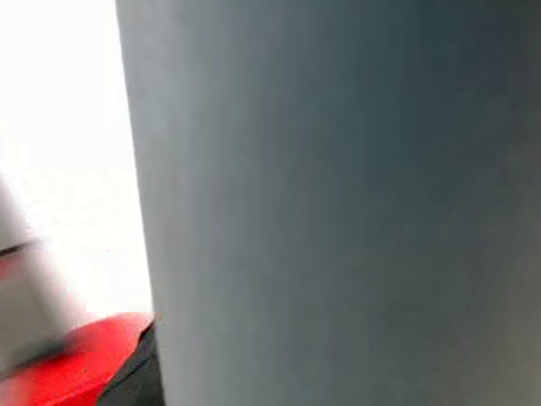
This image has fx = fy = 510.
viewer distance to point <427, 26>: 3.7 centimeters
depth to point <241, 44>: 4.1 centimeters
depth reading for point <234, 110>: 4.2 centimeters
